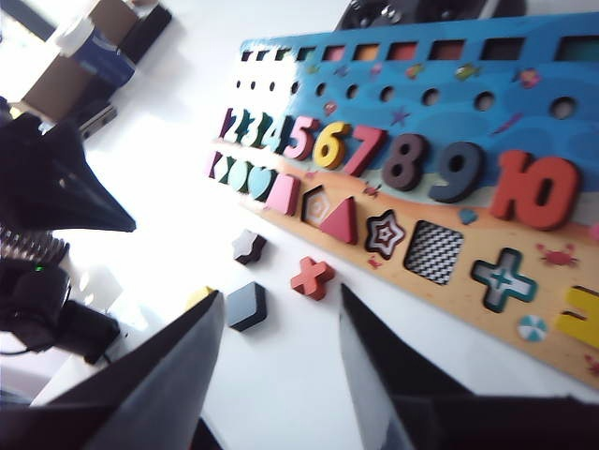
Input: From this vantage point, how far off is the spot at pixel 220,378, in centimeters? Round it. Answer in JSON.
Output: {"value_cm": 36}
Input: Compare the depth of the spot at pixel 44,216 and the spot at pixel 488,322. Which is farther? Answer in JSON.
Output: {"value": "spot at pixel 44,216"}
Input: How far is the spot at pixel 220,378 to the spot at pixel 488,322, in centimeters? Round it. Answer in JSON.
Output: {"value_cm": 23}
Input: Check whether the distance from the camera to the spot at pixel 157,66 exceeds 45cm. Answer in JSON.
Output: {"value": true}
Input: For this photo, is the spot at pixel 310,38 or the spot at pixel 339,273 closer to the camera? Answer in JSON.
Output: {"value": "spot at pixel 339,273"}
